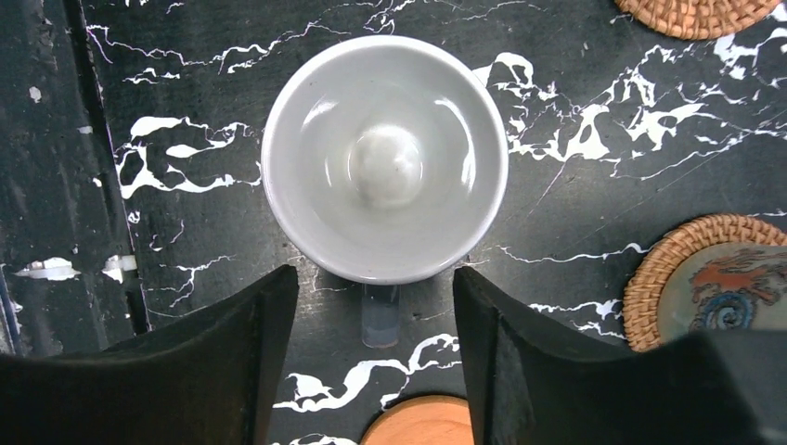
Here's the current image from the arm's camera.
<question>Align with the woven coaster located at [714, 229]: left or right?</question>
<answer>Right</answer>
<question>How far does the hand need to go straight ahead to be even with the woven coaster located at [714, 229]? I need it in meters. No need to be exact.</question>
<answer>0.05 meters</answer>
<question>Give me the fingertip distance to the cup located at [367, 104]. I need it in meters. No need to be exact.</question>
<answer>0.06 meters</answer>
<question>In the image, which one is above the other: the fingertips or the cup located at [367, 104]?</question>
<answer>The cup located at [367, 104]</answer>
